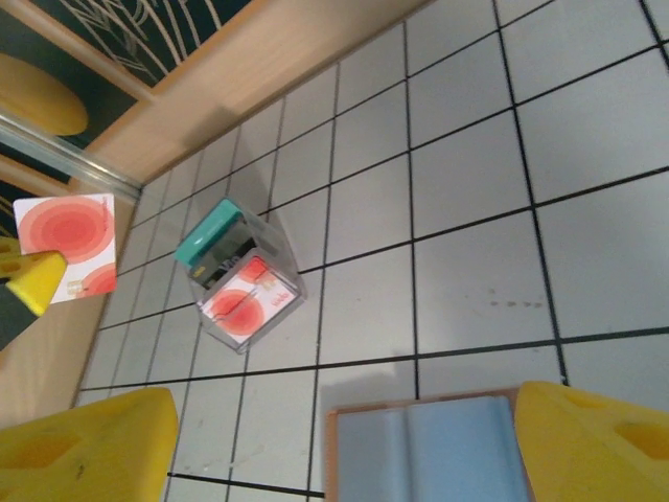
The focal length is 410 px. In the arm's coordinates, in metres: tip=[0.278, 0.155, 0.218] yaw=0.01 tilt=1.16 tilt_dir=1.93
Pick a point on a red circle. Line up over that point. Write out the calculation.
Red circle: at (75, 227)
Where the gripper would land: (571, 470)
Gap right in the image ≈ -0.205 m
Gap up in the image ≈ 0.141 m
Image right, in the arm's axes = (cos(yaw), sin(yaw)) = (cos(0.01), sin(0.01)) = (1.000, 0.010)
Image up, in the arm's axes = (-sin(yaw), cos(yaw)) = (-0.010, 1.000)
Move = gap right × image right + gap up × image up = -0.205 × (1.000, 0.010) + 0.141 × (-0.010, 1.000) = (-0.206, 0.139) m
Target = tip + move = (0.278, 0.155) + (-0.206, 0.139) = (0.072, 0.294) m
Distance to move = √((-0.206)² + 0.139²) = 0.249 m
Already lined up (within 0.02 m)? 0.249 ≥ 0.02, so no
